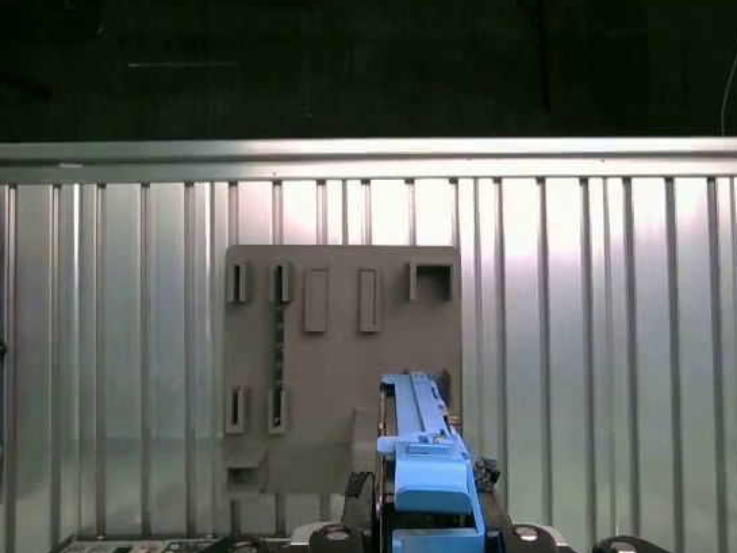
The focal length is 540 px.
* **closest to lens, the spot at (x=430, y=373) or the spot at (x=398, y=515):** the spot at (x=398, y=515)
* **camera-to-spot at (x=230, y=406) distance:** 44.6 cm
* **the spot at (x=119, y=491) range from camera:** 47.5 cm
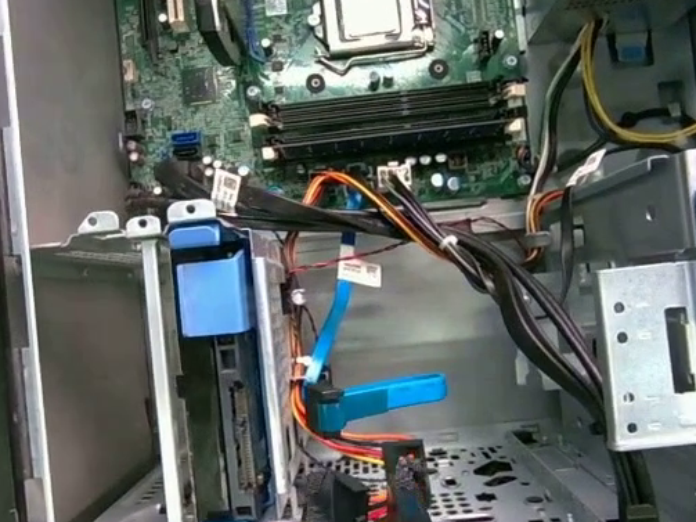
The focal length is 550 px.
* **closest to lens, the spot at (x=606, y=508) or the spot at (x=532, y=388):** the spot at (x=606, y=508)
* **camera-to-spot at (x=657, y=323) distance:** 18.4 cm
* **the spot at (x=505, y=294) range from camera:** 24.7 cm
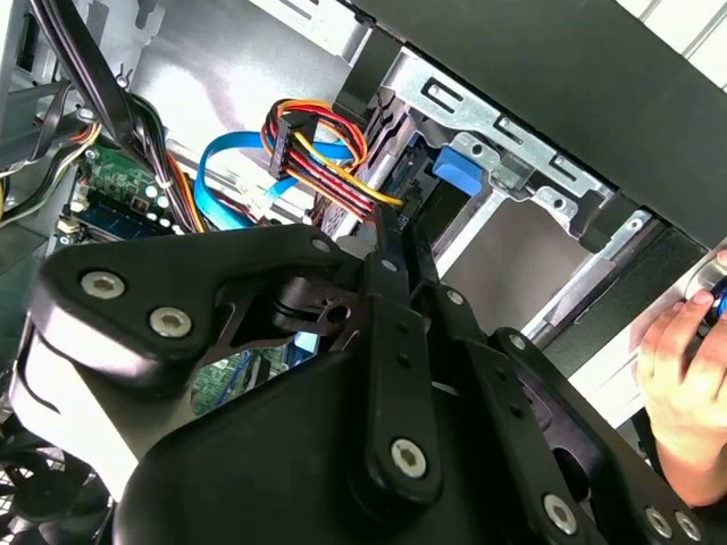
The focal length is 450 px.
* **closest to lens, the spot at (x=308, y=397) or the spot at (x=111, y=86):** the spot at (x=308, y=397)
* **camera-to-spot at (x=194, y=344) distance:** 7.1 cm
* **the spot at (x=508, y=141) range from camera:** 13.4 cm
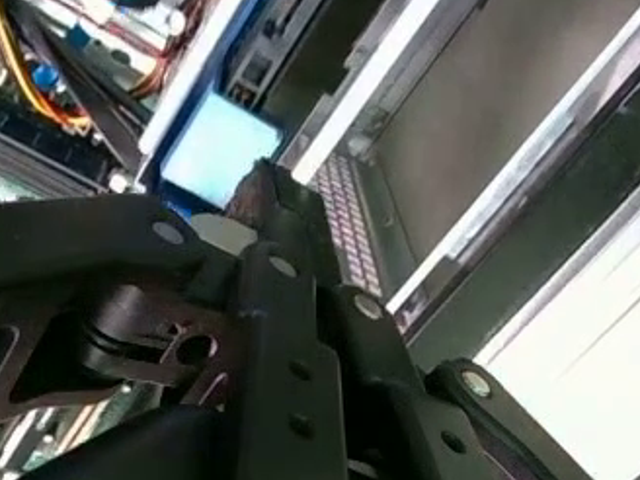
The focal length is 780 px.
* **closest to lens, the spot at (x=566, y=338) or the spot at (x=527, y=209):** the spot at (x=527, y=209)
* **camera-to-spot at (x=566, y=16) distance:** 24.7 cm
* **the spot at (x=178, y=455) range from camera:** 8.3 cm
